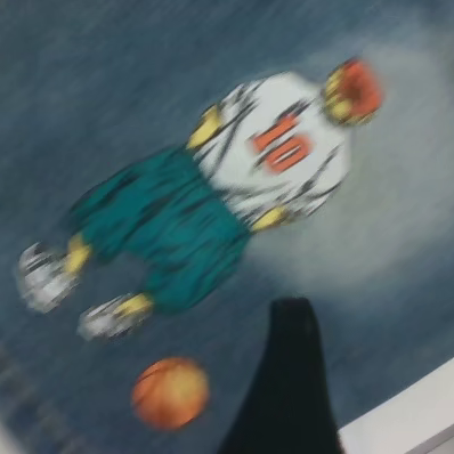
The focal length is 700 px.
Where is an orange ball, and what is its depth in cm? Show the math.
Pixel: (170, 391)
Edges: (138, 415), (203, 372)
Span in the image = sqrt((203 - 138)^2 + (415 - 372)^2) = 78 px
Real span: about 3.1 cm
Depth = focal length * real span / span in the image = 700 * 3.1 / 78 = 27.8 cm
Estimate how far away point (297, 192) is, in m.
0.272
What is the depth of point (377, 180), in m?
0.275
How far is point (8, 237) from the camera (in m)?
0.273
